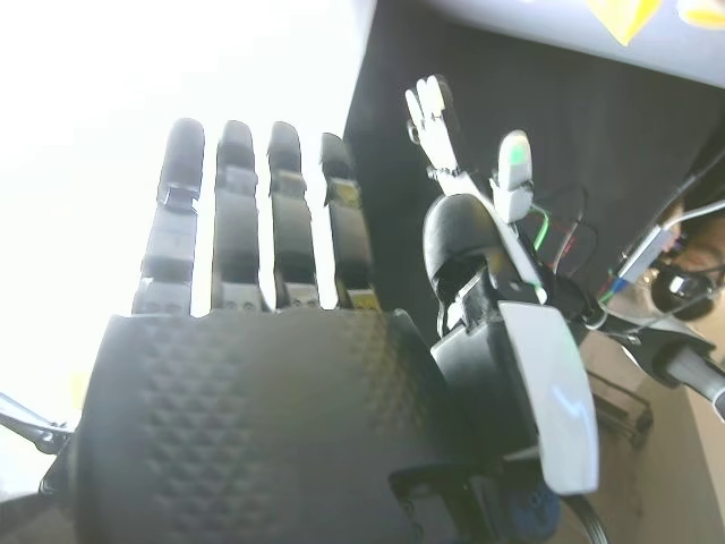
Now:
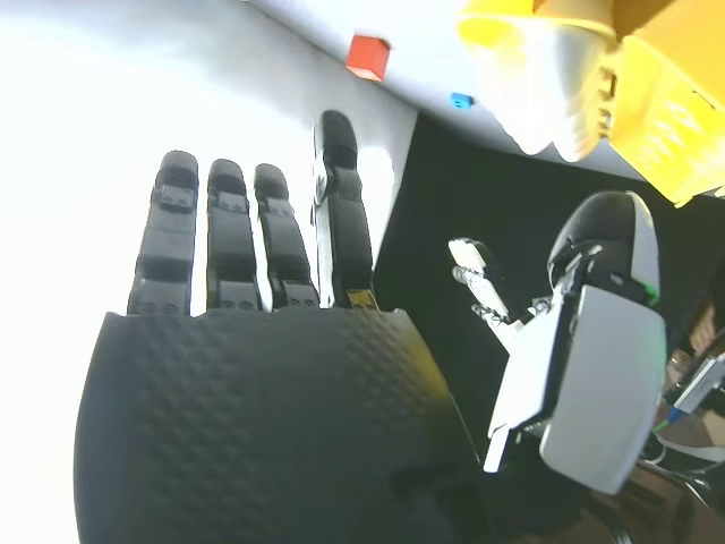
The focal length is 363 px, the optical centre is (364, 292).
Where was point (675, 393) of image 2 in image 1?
[621, 265]
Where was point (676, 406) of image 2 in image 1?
[621, 276]
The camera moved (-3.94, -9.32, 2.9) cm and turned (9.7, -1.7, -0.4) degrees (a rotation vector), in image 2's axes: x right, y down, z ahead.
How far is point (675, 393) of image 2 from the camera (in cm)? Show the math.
Match in image 1: (621, 265)
Lens distortion: too large to triangulate
Depth by eye ≈ 50.6 cm
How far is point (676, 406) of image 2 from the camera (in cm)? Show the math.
Match in image 1: (621, 276)
Lens distortion: too large to triangulate
Depth by eye ≈ 50.5 cm
